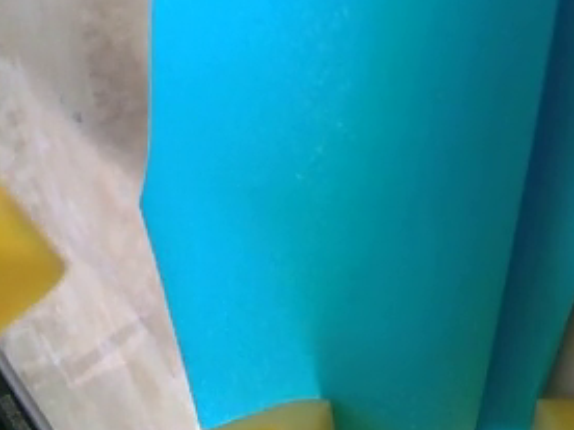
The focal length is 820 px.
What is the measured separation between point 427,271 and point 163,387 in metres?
0.15

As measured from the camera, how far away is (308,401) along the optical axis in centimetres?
9.2

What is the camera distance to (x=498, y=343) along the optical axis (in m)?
0.09

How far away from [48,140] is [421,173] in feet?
0.59

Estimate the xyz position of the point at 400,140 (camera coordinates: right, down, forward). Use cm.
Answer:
(1.1, -0.7, 8.0)

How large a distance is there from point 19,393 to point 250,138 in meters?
0.35

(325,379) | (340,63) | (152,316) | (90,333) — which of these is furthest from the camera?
(90,333)

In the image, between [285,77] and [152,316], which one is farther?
[152,316]

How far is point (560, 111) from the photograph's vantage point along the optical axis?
0.07 m

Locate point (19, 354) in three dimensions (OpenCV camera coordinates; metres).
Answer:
(-0.115, 0.060, 0.391)

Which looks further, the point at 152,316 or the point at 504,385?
the point at 152,316

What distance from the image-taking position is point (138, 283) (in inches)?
8.35

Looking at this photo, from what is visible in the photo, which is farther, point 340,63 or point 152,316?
point 152,316

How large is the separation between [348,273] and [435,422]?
2.1 centimetres

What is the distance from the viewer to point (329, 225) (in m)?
0.09

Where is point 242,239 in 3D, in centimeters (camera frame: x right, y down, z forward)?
(-0.5, 0.3, 10.6)

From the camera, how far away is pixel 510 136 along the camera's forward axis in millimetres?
75

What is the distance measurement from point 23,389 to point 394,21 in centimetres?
37.4

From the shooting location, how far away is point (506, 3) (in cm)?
6.8

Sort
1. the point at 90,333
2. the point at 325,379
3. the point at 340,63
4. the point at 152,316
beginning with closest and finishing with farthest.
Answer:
the point at 340,63, the point at 325,379, the point at 152,316, the point at 90,333

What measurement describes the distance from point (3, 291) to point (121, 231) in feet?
0.27

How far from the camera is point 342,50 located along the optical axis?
3.21 inches

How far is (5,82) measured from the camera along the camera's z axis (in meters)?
0.26
